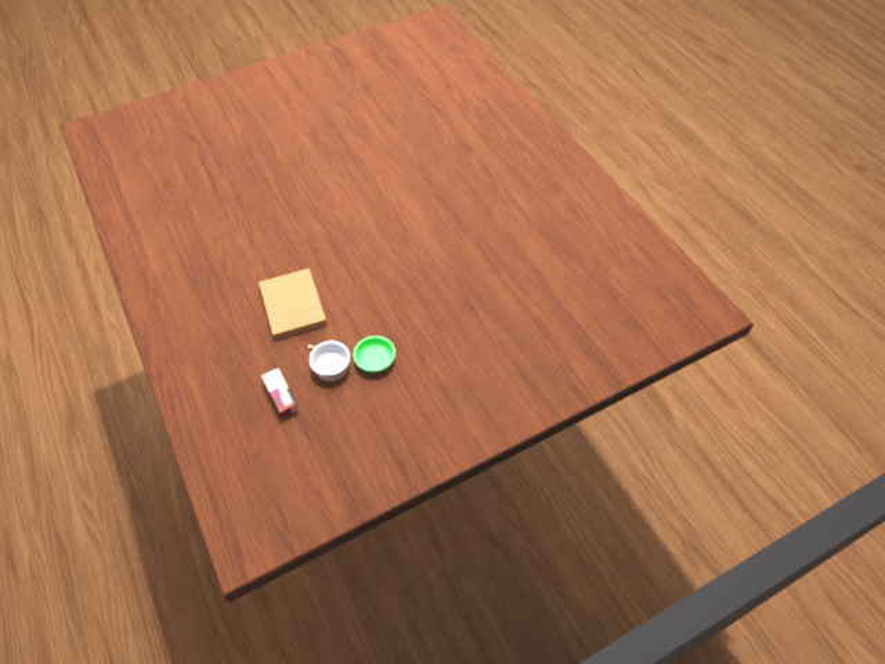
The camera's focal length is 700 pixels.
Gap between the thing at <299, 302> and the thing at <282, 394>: 5.6 centimeters
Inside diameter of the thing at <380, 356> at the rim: 4.9 centimeters
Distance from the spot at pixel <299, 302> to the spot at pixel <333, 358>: 10.4 centimeters
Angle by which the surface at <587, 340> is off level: 0°
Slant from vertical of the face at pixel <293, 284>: 90°
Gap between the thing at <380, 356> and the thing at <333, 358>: 0.5 centimeters
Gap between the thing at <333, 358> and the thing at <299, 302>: 4.2 centimeters
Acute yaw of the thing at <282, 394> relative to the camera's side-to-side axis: 60°
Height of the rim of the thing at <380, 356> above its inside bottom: 1.1 centimeters
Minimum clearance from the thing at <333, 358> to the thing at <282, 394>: 3.8 centimeters
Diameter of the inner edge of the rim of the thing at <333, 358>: 4.6 centimeters
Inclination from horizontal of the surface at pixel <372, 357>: 0°
